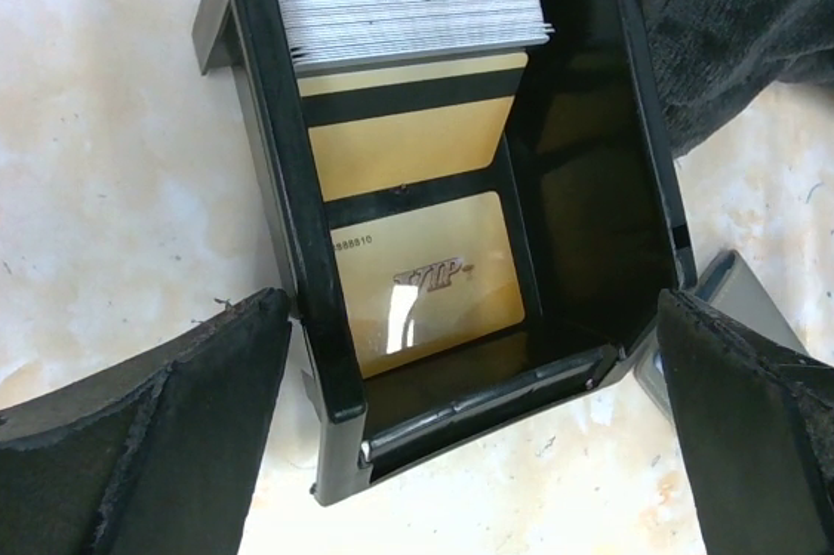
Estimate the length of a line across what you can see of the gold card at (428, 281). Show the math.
Physical span ≈ 5.3 cm
Edges: (412, 212), (445, 349)
Span in pixels = √((445 - 412)² + (349 - 212)²) = 141 px
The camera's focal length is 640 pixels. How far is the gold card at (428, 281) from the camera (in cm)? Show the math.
Depth = focal length · physical span / span in pixels = 640 · 5.3 / 141 = 24.1 cm
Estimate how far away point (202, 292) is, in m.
0.206
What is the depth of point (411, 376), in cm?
22.4
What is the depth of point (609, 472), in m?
0.279
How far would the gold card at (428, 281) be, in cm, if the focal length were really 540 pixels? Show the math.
Depth = focal length · physical span / span in pixels = 540 · 5.3 / 141 = 20.3 cm
